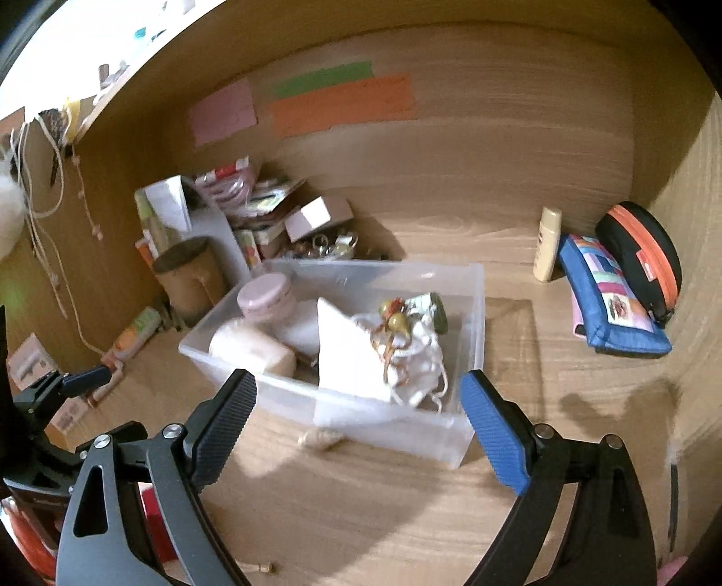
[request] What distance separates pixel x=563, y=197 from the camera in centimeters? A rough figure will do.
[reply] Around 28 cm.
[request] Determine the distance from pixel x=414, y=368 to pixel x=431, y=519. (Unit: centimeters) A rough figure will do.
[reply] They're about 11 cm apart.
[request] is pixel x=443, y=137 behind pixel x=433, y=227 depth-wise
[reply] no
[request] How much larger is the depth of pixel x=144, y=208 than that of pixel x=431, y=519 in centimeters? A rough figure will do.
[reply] It's 17 cm farther away.
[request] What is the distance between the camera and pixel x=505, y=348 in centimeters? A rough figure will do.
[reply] 25 cm from the camera.
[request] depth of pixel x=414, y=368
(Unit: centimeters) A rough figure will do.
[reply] About 19 cm.
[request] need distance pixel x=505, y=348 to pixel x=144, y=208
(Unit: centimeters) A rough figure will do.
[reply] Looks like 51 cm.
